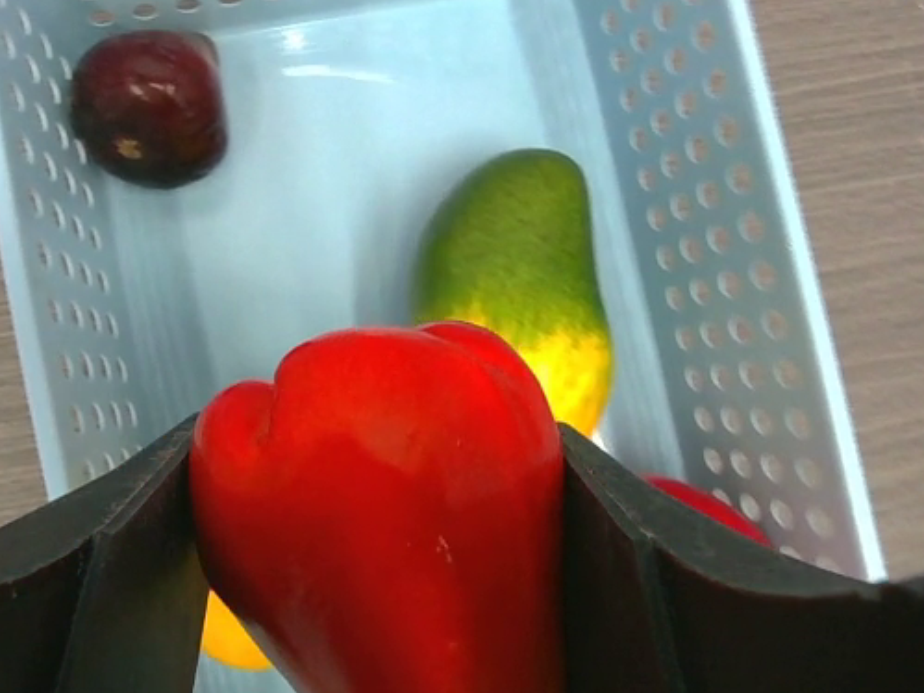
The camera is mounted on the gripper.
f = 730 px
To grasp the dark purple fruit at (149, 106), the gripper must open about 4.7 cm.
Measured in 3D, the distance from the dark purple fruit at (149, 106) to the light blue basket at (408, 45) is 10.6 cm.
Between the light blue basket at (408, 45) and the dark purple fruit at (149, 106), the one lying at greater depth is the light blue basket.
